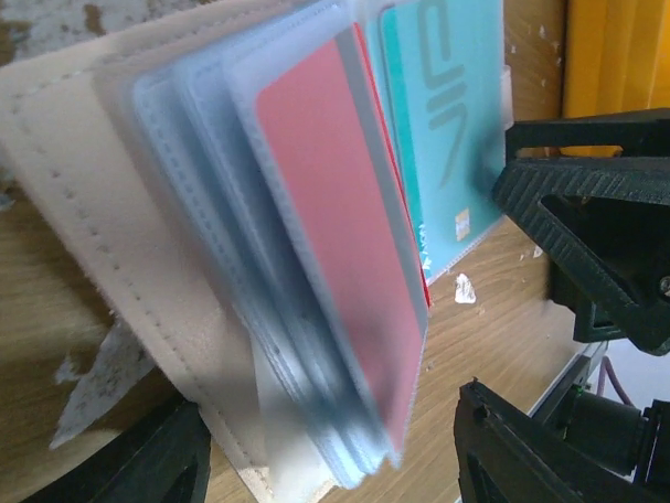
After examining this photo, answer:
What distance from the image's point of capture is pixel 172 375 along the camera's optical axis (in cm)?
8.2

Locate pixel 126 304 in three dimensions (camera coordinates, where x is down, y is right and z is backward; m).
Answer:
(0.009, -0.036, -0.074)

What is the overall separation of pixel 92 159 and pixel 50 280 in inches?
0.85

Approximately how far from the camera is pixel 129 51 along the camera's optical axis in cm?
6.7

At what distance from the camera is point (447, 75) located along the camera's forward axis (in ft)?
0.422

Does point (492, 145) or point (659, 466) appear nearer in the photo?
point (492, 145)

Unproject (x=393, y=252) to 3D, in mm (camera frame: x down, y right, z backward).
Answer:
(0, 14, -105)

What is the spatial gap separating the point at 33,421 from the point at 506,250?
8.66 inches

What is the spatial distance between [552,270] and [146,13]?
321 mm

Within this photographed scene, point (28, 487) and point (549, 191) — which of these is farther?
point (549, 191)

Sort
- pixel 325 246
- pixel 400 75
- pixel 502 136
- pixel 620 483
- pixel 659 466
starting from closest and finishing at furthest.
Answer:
pixel 620 483, pixel 325 246, pixel 400 75, pixel 502 136, pixel 659 466

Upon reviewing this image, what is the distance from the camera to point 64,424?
75 millimetres

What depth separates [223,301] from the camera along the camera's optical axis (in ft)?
0.270

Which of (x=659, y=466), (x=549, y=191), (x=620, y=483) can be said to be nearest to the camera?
(x=620, y=483)

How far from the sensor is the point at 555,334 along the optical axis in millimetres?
373

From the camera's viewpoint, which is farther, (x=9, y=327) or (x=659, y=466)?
(x=659, y=466)

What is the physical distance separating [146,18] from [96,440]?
77 mm

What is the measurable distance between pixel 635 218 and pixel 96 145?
16.3cm

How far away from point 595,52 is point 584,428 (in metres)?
0.330

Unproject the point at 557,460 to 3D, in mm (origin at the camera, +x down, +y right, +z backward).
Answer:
(29, 31, -60)

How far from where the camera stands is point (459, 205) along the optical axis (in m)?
0.149

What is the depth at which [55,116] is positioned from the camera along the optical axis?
0.200 feet

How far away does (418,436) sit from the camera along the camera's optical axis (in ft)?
0.631
